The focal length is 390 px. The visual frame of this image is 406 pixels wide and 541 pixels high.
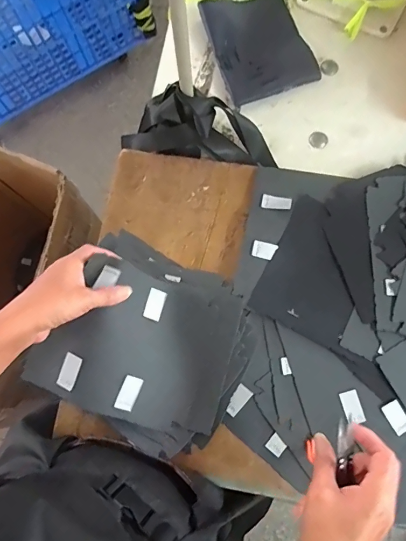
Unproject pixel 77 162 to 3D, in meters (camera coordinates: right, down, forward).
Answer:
(-0.491, -0.418, 1.583)

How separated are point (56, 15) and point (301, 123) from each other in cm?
104.3

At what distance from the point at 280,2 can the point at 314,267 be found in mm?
422

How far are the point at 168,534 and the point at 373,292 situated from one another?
0.34 m

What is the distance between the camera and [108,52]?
1.46 metres

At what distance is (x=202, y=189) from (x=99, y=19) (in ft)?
3.64

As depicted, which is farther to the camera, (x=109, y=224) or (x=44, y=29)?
(x=44, y=29)

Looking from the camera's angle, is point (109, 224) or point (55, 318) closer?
point (55, 318)

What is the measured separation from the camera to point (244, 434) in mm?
447

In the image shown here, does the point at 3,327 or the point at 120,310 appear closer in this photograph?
the point at 3,327

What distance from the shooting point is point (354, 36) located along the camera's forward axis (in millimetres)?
599

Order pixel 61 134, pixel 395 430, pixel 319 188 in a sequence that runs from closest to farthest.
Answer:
pixel 395 430 → pixel 319 188 → pixel 61 134

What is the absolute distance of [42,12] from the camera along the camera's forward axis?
1212 mm

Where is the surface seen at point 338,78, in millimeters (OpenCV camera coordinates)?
(196, -274, 583)

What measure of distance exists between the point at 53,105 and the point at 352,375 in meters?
1.58

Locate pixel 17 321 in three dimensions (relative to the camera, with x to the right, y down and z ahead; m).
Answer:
(-0.162, 0.046, 0.343)

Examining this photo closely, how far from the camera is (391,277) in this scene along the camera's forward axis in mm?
470

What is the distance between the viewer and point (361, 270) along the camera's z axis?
47.5cm

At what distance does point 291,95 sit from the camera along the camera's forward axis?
1.886ft

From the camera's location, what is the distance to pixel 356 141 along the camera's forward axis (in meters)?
0.55

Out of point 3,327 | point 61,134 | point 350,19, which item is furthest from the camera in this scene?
point 61,134

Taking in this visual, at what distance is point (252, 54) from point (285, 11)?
98 millimetres

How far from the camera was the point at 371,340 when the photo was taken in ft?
1.49
